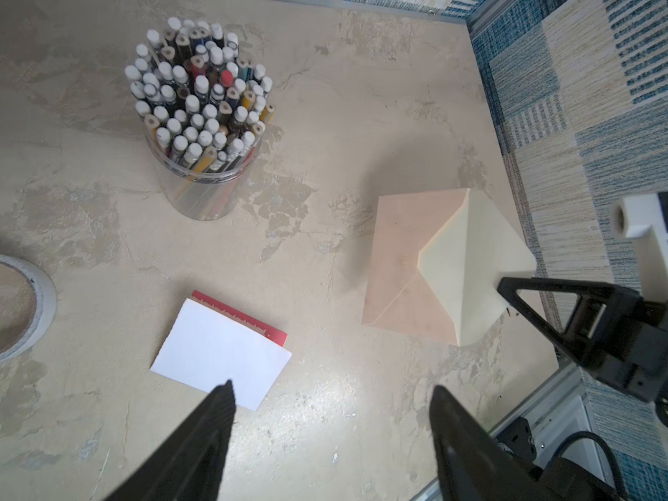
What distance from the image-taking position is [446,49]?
1.816ft

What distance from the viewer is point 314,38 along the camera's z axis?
1.382 feet

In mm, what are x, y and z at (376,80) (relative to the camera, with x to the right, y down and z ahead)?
(71, -267, 465)

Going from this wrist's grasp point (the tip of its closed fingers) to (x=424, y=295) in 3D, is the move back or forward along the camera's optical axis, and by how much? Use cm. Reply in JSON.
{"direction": "forward", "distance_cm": 19.6}

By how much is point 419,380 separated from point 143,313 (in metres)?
0.382

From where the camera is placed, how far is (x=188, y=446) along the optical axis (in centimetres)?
7.1

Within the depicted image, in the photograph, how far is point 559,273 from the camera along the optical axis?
2.010ft

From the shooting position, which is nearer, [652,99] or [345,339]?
[345,339]

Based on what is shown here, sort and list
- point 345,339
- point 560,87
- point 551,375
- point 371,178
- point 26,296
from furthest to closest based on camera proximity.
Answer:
point 551,375 > point 560,87 > point 371,178 > point 345,339 > point 26,296

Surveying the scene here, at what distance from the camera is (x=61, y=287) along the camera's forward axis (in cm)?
26.8

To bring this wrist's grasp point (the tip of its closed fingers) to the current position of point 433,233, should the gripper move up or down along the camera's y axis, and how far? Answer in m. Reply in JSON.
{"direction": "up", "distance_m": 0.065}

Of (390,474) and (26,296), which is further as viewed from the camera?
(390,474)

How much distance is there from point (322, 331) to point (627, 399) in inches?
25.18

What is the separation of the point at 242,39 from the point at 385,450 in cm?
56.5

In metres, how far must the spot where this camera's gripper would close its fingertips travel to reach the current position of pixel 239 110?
0.158

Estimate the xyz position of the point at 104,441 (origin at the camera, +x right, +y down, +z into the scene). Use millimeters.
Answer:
(-221, 173, 272)

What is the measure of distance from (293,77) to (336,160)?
0.415ft

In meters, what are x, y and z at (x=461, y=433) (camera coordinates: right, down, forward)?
(0.033, 0.044, 0.074)

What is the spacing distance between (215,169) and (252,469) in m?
0.315

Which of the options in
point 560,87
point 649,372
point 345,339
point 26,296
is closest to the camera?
point 649,372

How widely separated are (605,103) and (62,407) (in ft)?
2.779

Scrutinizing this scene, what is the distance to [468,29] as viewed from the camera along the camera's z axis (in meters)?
0.618

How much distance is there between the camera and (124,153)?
0.985 feet

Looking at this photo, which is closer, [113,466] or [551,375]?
[113,466]

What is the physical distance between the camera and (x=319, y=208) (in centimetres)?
39.4

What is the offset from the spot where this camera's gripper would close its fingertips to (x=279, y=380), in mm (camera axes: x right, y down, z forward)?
(-65, 100, 253)

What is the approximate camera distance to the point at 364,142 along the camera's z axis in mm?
440
